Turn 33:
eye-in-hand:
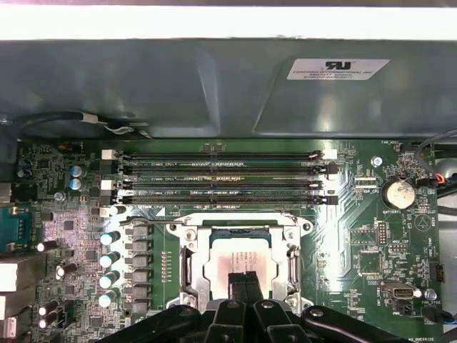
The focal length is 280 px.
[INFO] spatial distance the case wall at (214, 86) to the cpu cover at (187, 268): 5.1 inches.
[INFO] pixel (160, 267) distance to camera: 7.8 inches.
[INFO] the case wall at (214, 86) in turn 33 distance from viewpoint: 4.5 inches.
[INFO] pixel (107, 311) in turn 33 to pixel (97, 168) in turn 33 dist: 3.9 inches.
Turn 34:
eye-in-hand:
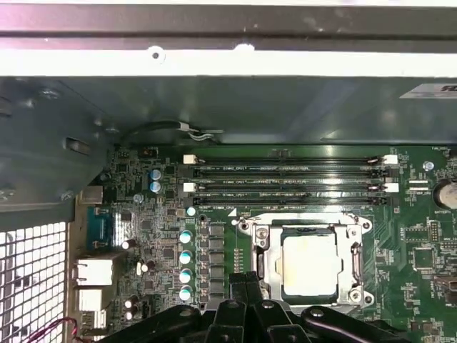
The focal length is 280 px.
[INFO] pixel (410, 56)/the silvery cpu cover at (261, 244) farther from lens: The silvery cpu cover at (261, 244).
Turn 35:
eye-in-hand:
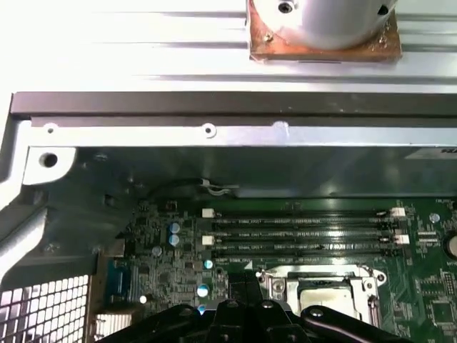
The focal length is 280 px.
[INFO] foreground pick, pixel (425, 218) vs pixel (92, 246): Pixel (92, 246).
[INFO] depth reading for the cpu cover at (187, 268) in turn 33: 7.7 inches.
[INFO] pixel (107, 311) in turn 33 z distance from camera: 7.7 inches.
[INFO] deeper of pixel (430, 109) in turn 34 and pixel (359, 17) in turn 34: Pixel (430, 109) in turn 34.
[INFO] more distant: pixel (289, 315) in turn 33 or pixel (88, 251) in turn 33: Pixel (88, 251) in turn 33.
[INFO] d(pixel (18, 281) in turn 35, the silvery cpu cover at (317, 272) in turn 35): 7.5 inches.
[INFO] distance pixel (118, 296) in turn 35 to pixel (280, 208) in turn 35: 5.5 inches.
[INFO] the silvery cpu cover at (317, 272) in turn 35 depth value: 8.6 inches.
